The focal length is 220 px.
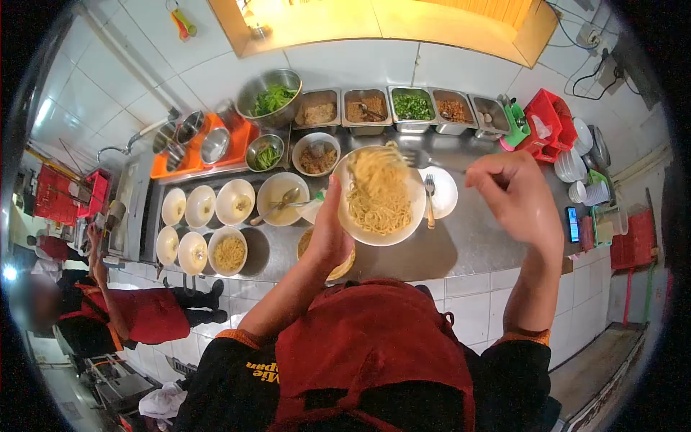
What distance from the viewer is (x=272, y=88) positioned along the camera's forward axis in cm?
63.3

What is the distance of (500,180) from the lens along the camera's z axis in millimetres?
179

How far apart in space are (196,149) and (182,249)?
1.210ft

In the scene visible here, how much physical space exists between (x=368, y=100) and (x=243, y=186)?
53.2 centimetres

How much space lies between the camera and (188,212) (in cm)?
70.0

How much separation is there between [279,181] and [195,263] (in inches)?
17.18

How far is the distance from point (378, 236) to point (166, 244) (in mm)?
845

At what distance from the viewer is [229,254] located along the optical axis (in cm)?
63.9

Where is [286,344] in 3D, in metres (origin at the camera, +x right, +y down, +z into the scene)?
(-0.072, 0.170, 0.257)

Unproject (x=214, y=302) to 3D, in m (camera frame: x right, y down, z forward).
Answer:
(-0.990, 0.666, 1.446)

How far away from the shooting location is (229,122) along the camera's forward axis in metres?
0.626

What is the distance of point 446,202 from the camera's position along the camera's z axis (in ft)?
2.093

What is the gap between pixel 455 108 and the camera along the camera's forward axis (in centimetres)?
67.8

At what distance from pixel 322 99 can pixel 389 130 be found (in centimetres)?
27.5

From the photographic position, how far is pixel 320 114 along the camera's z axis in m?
0.759

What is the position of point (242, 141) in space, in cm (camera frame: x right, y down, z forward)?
(-32.4, -25.1, 65.3)

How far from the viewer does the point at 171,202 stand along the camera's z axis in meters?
0.724

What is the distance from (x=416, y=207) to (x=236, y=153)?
595 mm
